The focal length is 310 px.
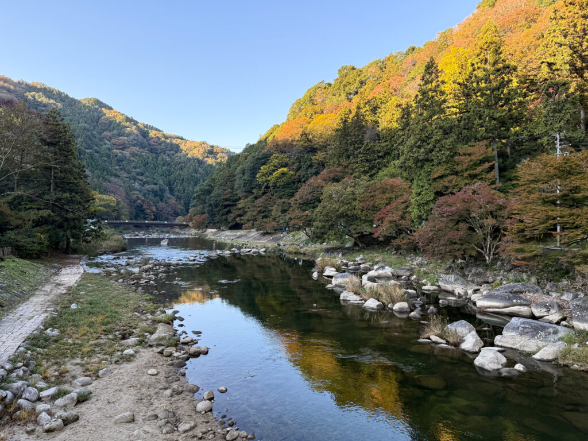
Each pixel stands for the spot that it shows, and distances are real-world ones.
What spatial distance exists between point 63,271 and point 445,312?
25640 millimetres

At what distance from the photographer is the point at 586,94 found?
77.2 feet

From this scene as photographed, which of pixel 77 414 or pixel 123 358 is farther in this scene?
pixel 123 358

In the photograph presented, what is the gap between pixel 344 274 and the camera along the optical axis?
75.0ft

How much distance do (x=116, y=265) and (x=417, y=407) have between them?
29741 millimetres

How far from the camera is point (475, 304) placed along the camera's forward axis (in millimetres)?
17078

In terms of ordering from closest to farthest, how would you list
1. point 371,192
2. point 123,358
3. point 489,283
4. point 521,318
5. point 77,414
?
point 77,414, point 123,358, point 521,318, point 489,283, point 371,192

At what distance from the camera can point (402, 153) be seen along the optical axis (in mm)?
31672

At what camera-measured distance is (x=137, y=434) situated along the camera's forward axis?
247 inches

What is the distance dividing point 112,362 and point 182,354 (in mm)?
2174

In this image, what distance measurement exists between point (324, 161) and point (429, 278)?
41.2 metres

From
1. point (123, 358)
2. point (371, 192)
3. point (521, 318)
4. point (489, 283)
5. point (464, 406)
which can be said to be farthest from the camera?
point (371, 192)

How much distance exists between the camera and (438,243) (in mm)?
20250

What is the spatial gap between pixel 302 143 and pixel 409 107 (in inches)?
1245

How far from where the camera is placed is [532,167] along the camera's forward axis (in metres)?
15.5

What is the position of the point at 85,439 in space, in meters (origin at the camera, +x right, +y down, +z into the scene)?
(-4.04, 4.26, 5.99)

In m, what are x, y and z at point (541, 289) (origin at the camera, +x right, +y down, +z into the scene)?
(12.53, 3.47, 15.59)

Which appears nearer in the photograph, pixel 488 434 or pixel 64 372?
pixel 488 434

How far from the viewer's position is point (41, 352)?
9.19 meters

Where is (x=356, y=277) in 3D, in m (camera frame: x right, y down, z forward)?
(4.77, 4.29, 23.41)

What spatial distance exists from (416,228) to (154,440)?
24535mm

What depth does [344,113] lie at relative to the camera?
2635 inches
